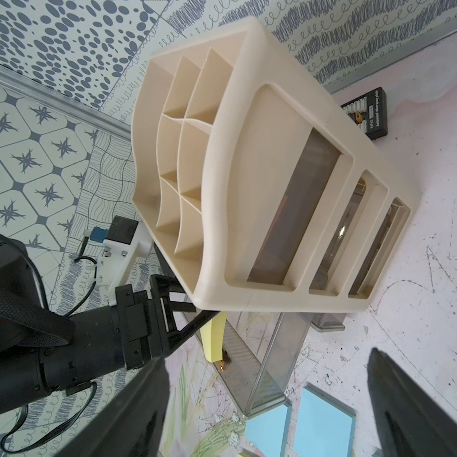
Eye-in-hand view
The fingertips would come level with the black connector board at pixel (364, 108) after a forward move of 36 cm.
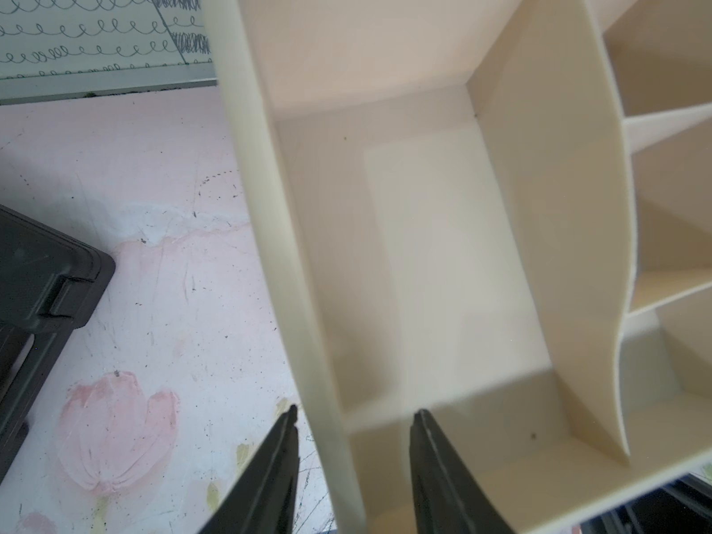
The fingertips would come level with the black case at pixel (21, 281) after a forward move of 15 cm.
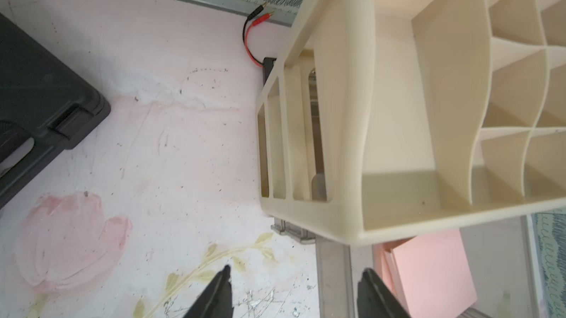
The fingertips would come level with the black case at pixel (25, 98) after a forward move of 17 cm.
